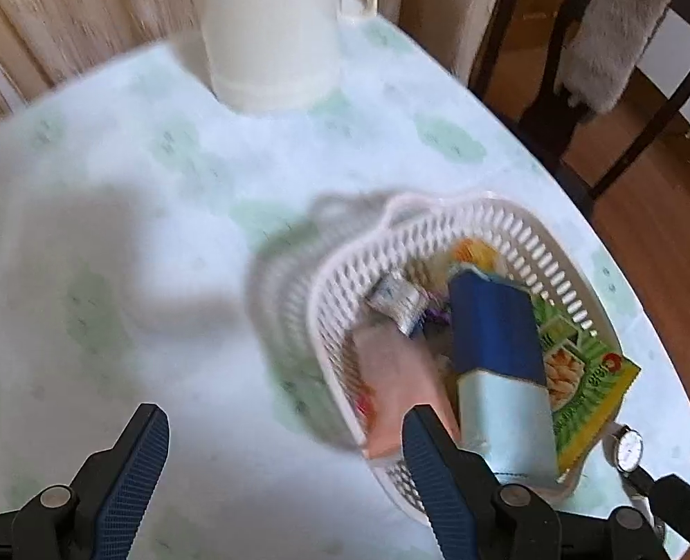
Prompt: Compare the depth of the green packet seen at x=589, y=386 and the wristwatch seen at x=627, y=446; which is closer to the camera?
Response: The green packet.

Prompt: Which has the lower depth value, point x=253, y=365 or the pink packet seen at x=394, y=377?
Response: The pink packet seen at x=394, y=377.

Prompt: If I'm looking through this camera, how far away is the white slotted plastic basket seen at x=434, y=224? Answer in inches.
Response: 9.9 inches.

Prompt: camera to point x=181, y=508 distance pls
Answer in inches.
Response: 8.8 inches.

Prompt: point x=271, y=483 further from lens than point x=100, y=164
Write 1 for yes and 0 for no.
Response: 0

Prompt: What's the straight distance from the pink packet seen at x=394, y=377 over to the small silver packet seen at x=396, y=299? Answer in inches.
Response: 2.0 inches.

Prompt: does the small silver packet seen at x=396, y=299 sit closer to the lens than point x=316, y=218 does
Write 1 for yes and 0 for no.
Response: 1

